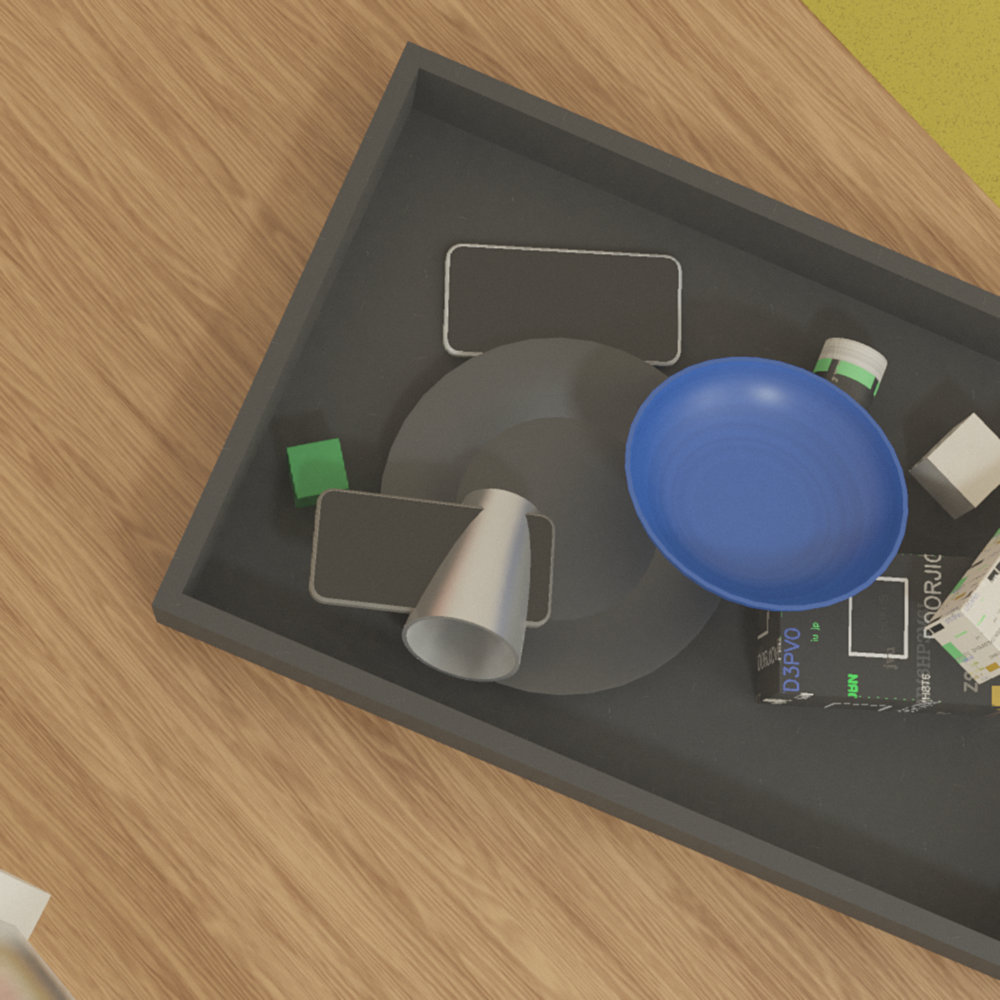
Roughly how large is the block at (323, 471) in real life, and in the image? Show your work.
Real span ≈ 3.5 cm
Edge pixels: (290, 478), (344, 467)
Apparent span = √((344 - 290)² + (478 - 467)²) = 55 px
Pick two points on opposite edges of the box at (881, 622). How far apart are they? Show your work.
Real span ≈ 9.0 cm
Edge pixels: (876, 710), (884, 571)
Apparent span = √((884 - 876)² + (710 - 571)²) = 139 px
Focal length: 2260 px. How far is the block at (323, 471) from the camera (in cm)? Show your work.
Depth = focal length × real span / apparent span = 2260 × 3.5 / 55 = 143.8 cm
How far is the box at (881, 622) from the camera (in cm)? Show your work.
Depth = focal length × real span / apparent span = 2260 × 9.0 / 139 = 146.3 cm
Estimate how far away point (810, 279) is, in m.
1.530
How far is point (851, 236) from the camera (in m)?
1.463
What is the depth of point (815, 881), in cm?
138.1
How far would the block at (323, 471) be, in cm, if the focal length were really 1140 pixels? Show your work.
Depth = focal length × real span / apparent span = 1140 × 3.5 / 55 = 72.5 cm
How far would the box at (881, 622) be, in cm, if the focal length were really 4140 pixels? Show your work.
Depth = focal length × real span / apparent span = 4140 × 9.0 / 139 = 268.1 cm
